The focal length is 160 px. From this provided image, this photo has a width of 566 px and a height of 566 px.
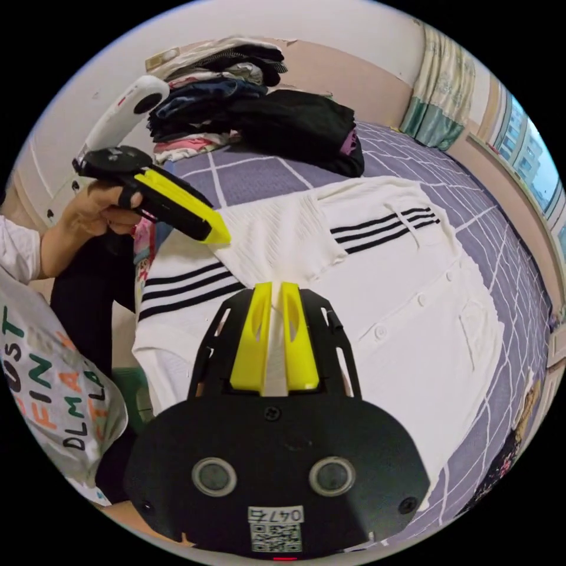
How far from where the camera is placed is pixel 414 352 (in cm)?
17.9

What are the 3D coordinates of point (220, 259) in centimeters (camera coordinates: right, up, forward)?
(-8.8, 3.9, 21.9)

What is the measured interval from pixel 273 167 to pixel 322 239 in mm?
246

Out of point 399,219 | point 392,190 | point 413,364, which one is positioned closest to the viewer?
point 413,364

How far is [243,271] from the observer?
214 millimetres

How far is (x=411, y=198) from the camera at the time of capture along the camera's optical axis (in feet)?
1.056

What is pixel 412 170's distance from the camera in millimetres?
425

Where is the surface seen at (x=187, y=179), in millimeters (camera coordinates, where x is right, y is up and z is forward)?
(-232, 260, 312)

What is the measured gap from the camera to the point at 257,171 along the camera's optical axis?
0.326m

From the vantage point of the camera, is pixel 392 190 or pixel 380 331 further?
pixel 392 190

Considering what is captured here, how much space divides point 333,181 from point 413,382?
0.406 metres

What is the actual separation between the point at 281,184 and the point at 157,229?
258mm

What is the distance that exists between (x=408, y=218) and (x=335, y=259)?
9.33 inches

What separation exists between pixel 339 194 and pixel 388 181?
0.643ft

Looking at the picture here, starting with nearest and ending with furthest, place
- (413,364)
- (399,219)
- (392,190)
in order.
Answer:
(413,364) < (399,219) < (392,190)

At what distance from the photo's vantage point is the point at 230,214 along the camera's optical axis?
25.6 cm

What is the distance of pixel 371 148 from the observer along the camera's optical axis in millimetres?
465

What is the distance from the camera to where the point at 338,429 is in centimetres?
3.9

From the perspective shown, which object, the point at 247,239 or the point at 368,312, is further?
the point at 247,239

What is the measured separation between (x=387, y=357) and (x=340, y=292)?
0.108 m

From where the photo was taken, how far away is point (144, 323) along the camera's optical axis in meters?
0.165

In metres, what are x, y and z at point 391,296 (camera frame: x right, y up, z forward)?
(0.159, -0.014, 0.212)

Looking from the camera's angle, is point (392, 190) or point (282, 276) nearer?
point (282, 276)
